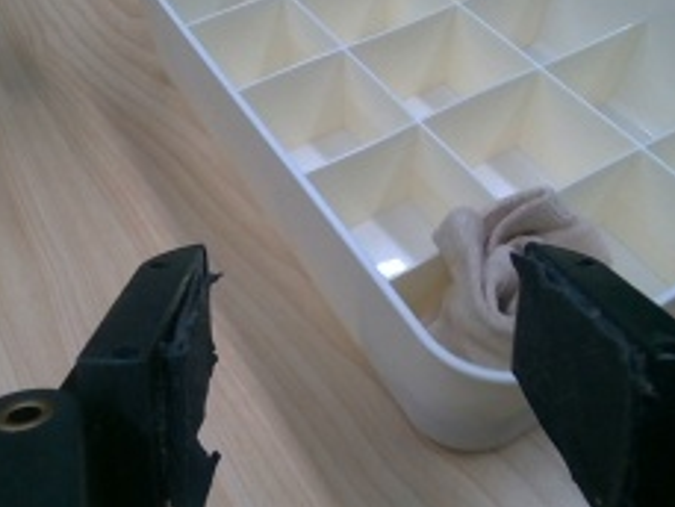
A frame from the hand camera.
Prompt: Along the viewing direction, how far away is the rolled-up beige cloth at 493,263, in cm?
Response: 20.5cm

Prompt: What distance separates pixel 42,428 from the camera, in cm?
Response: 6.2cm

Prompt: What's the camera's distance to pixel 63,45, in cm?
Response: 37.7cm

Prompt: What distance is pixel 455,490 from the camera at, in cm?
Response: 22.4cm

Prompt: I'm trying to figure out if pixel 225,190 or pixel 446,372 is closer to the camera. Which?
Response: pixel 446,372

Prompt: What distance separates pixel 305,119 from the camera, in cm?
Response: 30.7cm

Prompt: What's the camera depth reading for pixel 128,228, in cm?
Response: 29.4cm

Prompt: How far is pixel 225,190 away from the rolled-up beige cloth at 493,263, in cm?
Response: 14.8cm

